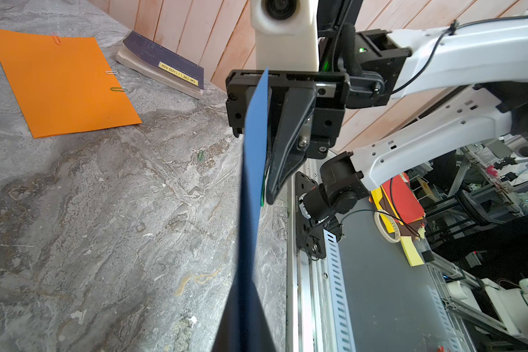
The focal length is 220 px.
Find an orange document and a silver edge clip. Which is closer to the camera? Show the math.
Orange document: pixel (61, 79), depth: about 35.7 cm
Silver edge clip: pixel (110, 72), depth: about 41.8 cm
Comparison: 35.7 < 41.8
Closer to the camera: orange document
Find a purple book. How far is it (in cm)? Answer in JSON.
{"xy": [162, 65], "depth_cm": 48.3}
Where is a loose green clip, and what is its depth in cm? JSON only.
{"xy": [200, 154], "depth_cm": 42.6}
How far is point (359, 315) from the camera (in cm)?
40.6
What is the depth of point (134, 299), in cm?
25.2
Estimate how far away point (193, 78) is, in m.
0.52
